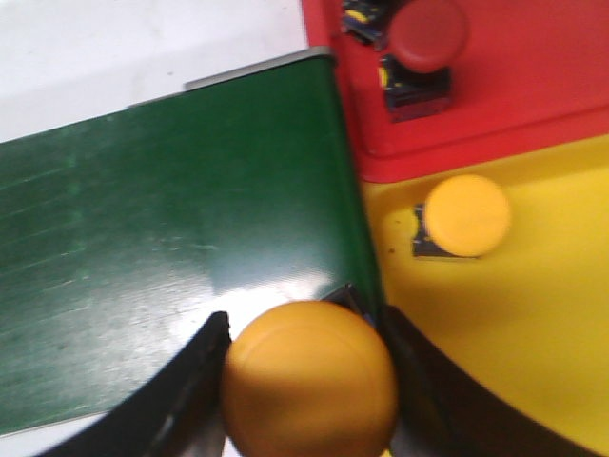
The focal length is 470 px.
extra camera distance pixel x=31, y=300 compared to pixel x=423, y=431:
6.4 inches.
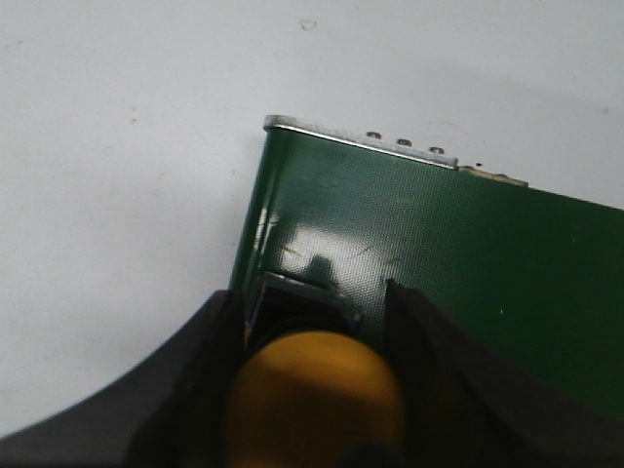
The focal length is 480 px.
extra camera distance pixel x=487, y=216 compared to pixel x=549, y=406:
5.1 inches.
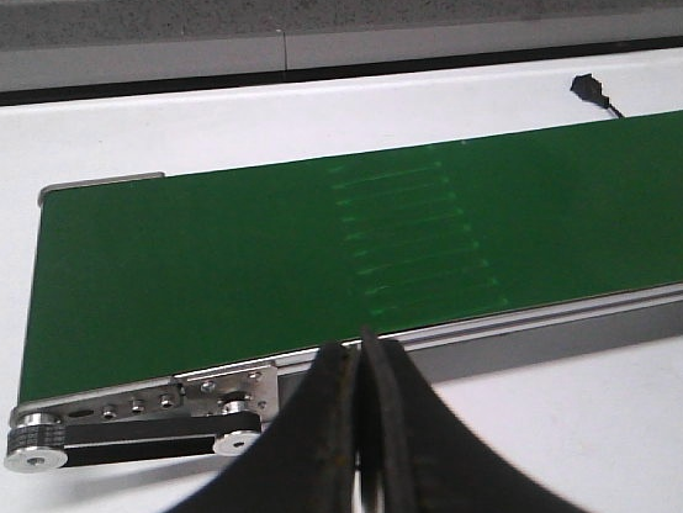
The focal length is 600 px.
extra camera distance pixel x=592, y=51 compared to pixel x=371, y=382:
20.9 inches.
